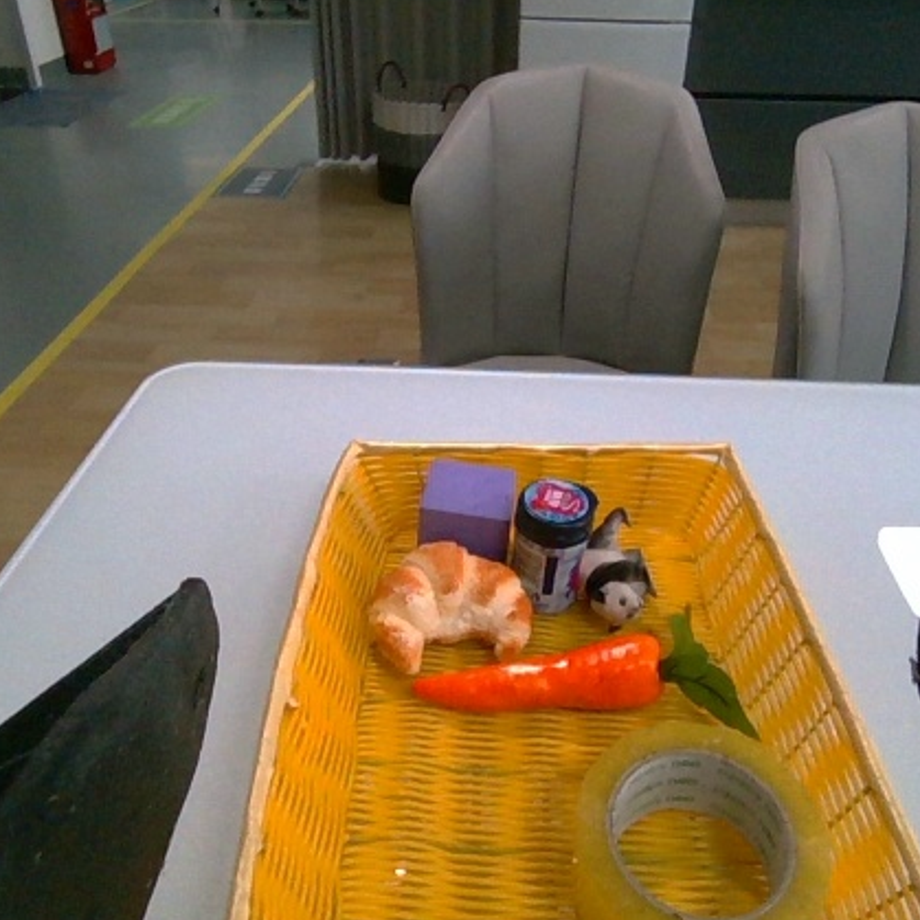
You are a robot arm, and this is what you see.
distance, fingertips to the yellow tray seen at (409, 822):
37.4 cm
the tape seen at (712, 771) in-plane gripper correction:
right: 10.3 cm, down: 27.8 cm
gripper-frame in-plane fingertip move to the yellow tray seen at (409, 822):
left: 4.3 cm, down: 31.3 cm
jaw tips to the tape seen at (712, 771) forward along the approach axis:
20.2 cm
